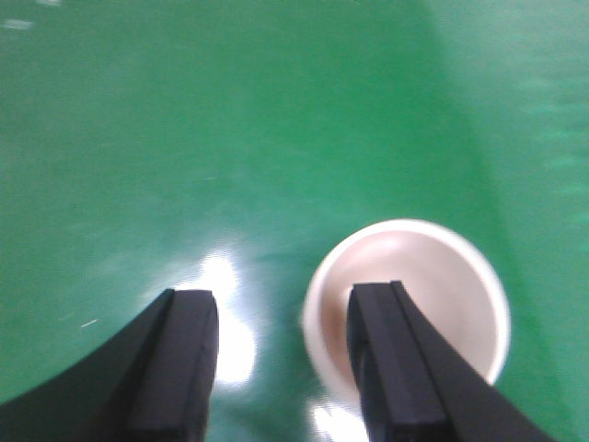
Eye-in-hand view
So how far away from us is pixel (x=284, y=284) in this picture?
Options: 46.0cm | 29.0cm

29.0cm

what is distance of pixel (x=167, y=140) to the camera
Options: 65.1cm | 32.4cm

32.4cm

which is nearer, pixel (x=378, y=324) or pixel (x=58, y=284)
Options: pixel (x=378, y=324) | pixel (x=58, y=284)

pixel (x=378, y=324)

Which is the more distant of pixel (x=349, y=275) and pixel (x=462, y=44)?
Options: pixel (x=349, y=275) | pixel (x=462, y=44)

pixel (x=462, y=44)

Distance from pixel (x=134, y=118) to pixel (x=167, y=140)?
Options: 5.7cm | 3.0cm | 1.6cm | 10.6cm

3.0cm

